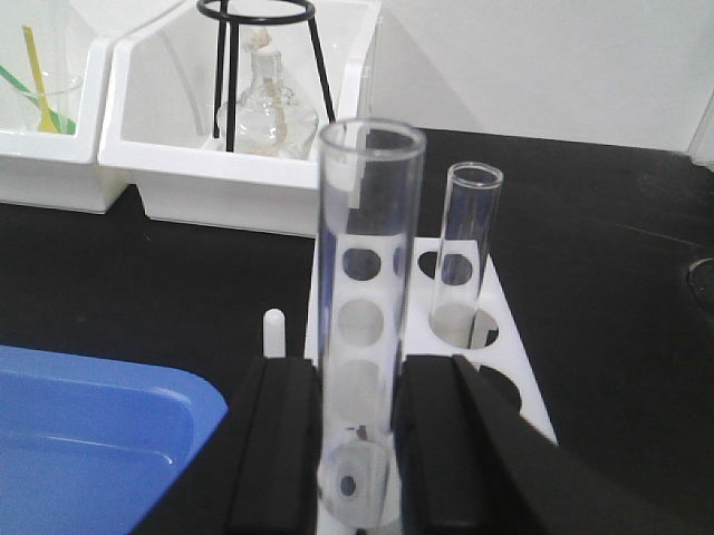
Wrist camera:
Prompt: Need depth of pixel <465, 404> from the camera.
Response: 9.8 centimetres.

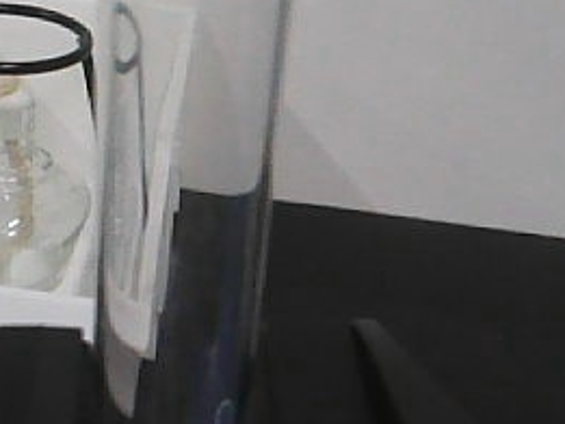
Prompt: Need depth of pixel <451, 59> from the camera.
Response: 59.9 centimetres.

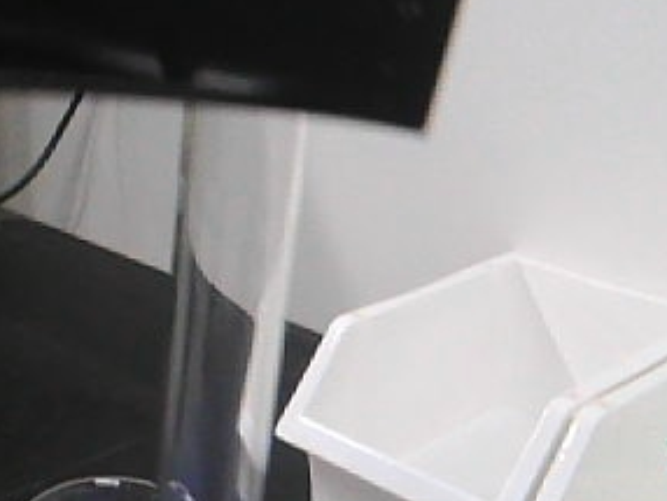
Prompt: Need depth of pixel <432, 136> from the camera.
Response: 85.3 centimetres.

